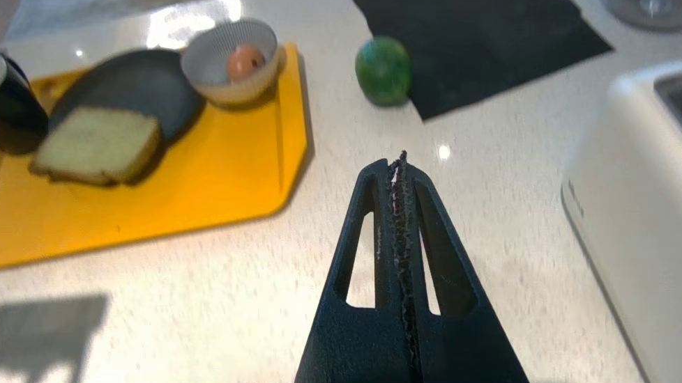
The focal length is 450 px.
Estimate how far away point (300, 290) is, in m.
0.42
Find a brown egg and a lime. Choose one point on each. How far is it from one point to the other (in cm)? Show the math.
Brown egg: at (245, 60), depth ≈ 52.5 cm
Lime: at (382, 58), depth ≈ 47.5 cm
Offset across the image ≈ 15.6 cm
Depth offset = 52.5 − 47.5 = 5.0 cm
Total distance = √(offset across the image² + depth offset²) = √(15.6² + 5.0²) = 16.4 cm
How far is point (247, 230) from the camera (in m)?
0.46
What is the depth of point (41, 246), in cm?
48.9
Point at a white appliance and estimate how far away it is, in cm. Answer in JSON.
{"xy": [676, 191], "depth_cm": 25.4}
